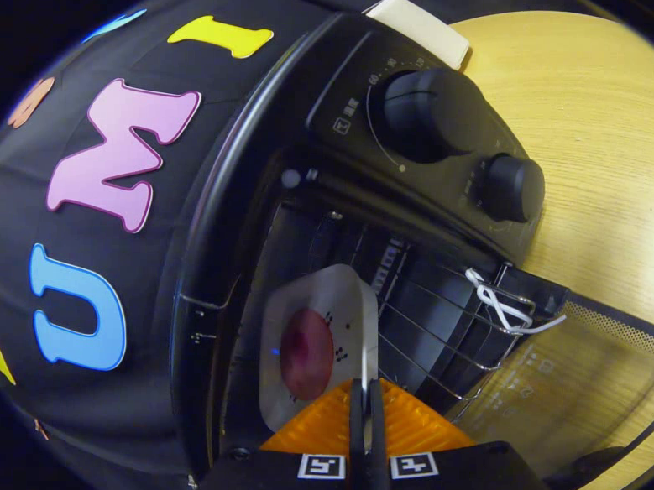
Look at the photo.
Is the black toaster oven at pixel [412, 150] out past 3 centimetres from the camera?
Options: No | Yes
Yes
Where along the depth axis is point [541, 297], counting from the camera?
Options: 5.2 centimetres | 11.3 centimetres | 1.1 centimetres | 2.4 centimetres
11.3 centimetres
depth of point [392, 202]
Options: 17.2 centimetres | 64.5 centimetres | 33.3 centimetres | 8.9 centimetres
8.9 centimetres
If I'm looking through this camera, how far away is point [410, 445]?
Options: 6.6 centimetres | 13.5 centimetres
6.6 centimetres
does point [517, 126] sit further than 9 centimetres away from the lens
Options: Yes | No
Yes
Tell me if point [526, 252] is nearer to the camera than 31 centimetres.
Options: Yes | No
Yes
I want to know how far point [522, 403] is from the camera.
Options: 7.5 centimetres | 12.1 centimetres
12.1 centimetres
